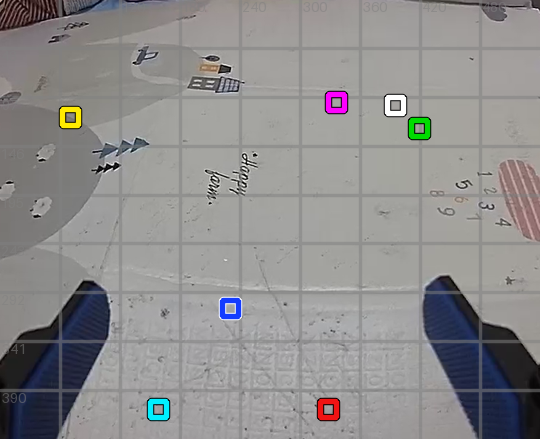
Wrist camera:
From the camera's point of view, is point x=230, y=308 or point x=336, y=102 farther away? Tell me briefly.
Point x=336, y=102 is further away.
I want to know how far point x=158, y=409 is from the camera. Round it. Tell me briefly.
I'd estimate 0.46 meters.
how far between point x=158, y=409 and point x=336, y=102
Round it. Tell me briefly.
Just about 0.56 meters.
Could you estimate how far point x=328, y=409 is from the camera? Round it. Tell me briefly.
Point x=328, y=409 sits about 0.46 meters away.
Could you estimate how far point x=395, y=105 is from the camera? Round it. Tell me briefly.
It's 0.74 meters away.
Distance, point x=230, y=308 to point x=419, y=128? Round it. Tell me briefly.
Somewhere around 0.43 meters.
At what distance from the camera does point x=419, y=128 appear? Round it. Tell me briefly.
About 0.70 meters from the camera.
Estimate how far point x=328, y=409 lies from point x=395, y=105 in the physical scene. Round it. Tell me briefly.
Somewhere around 0.52 meters.
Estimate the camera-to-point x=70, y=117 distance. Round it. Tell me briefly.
Approximately 0.77 meters.
